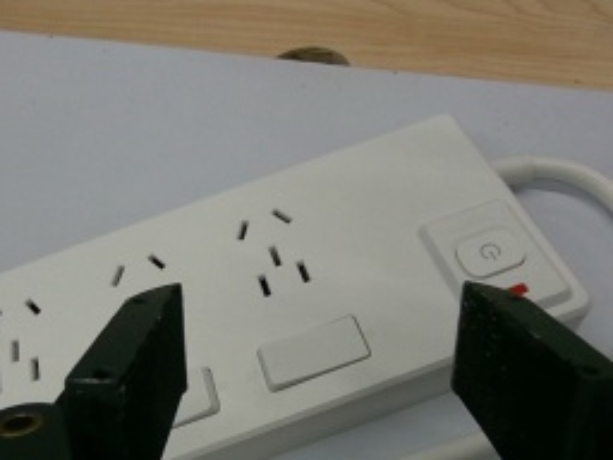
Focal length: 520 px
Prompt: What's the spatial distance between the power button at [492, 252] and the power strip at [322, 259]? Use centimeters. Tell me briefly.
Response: Going straight from the power button at [492, 252] to the power strip at [322, 259] covers 4.9 cm.

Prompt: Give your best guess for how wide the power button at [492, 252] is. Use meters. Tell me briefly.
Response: Measured across, the power button at [492, 252] comes to 0.017 m.

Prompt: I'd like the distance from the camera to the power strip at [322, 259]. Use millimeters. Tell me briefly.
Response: The camera sees the power strip at [322, 259] at a depth of 161 mm.

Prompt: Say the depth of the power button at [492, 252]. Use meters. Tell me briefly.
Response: From where the picture was taken, the power button at [492, 252] is about 0.149 m away.

